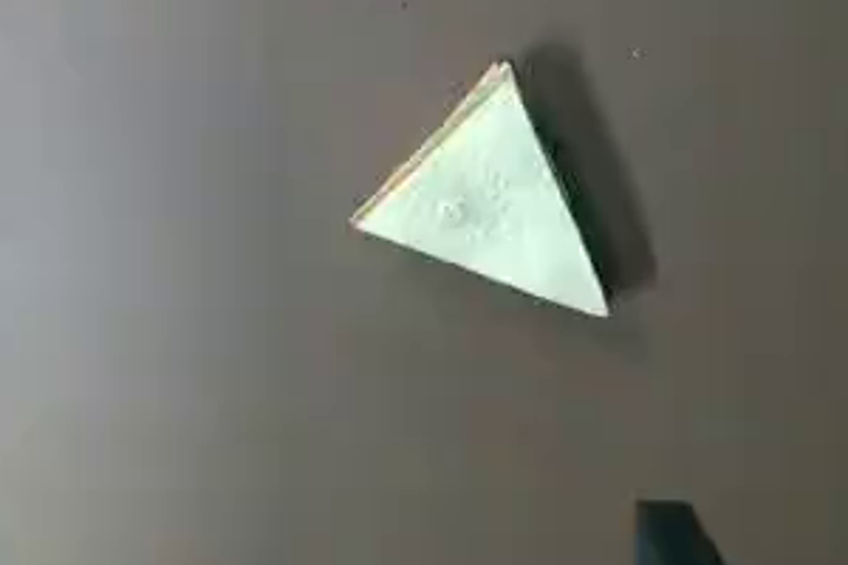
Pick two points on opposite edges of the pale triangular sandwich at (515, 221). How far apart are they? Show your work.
Actual size ≈ 13.1 cm
Edges: (427, 141), (606, 305)
Size in pixels = √((606 - 427)² + (305 - 141)²) = 243 px
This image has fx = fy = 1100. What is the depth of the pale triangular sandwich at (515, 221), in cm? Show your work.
Depth = focal length · actual size / size in pixels = 1100 · 13.1 / 243 = 59.3 cm
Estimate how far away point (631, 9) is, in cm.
61.5
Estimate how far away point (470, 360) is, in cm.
63.6
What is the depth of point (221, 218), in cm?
63.1
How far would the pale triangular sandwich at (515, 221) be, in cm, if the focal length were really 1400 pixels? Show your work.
Depth = focal length · actual size / size in pixels = 1400 · 13.1 / 243 = 75.5 cm
